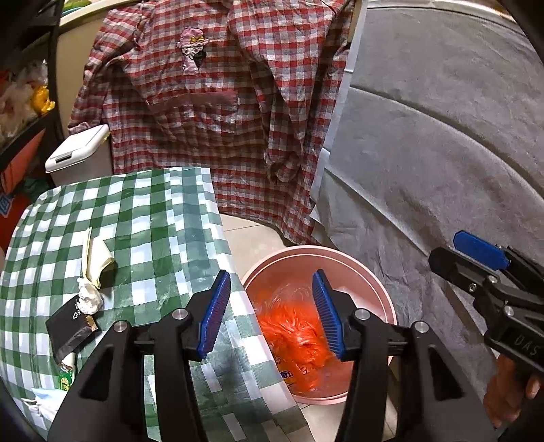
Operator: Along the viewing direction, how far away is the spot at pixel (387, 106)?
(A) 15.9 centimetres
(B) 27.6 centimetres
Robot: B
Operator: Estimate how far from the lens the spot at pixel (168, 201) is.
(A) 61.4 centimetres
(B) 31.8 centimetres
Robot: B
Operator: For this image, is the camera closer to the spot at pixel (283, 329) or not, when compared with the spot at pixel (267, 232)?
(A) Yes
(B) No
Robot: A
Operator: Estimate the camera's range to the spot at pixel (128, 150).
(A) 15.5 centimetres
(B) 58.6 centimetres
(C) 30.2 centimetres
(D) 8.0 centimetres
Robot: B
Operator: From the camera, how far is the spot at pixel (346, 184)?
(A) 39.9 centimetres
(B) 21.6 centimetres
(C) 73.5 centimetres
Robot: A
